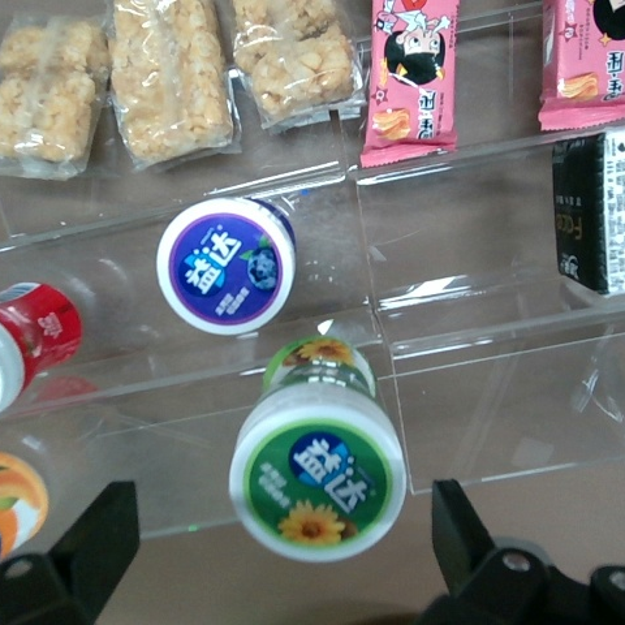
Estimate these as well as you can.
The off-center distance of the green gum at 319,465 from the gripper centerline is 0.9 cm right.
